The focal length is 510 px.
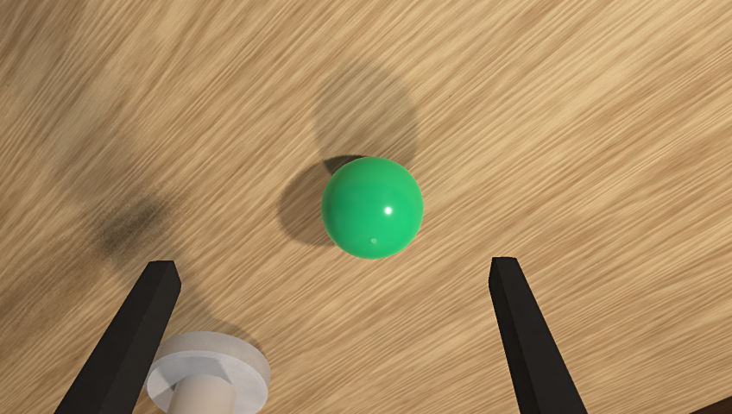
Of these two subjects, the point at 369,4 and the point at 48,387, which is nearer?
the point at 369,4

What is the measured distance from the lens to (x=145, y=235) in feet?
1.029

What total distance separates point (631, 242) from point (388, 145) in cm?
17.2

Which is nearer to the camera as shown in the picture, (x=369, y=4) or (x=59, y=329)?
(x=369, y=4)

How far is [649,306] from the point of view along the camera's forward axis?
1.170ft

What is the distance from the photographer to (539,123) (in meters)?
0.273

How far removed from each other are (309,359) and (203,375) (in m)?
0.077

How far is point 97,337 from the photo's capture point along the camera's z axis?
14.43 inches

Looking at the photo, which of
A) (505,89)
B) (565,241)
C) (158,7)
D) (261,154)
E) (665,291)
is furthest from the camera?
(665,291)

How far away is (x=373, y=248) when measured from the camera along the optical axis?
0.252 m

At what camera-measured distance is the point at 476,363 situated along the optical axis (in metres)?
0.390

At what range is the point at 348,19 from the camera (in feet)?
0.789

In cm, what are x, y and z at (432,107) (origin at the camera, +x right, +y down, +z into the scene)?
(3.5, -5.2, 26.7)

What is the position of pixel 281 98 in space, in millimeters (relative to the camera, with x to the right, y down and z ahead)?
(-44, -56, 263)

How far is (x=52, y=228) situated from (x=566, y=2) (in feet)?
1.030

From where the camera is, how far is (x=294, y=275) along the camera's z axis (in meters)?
0.334

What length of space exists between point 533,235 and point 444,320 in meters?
0.091
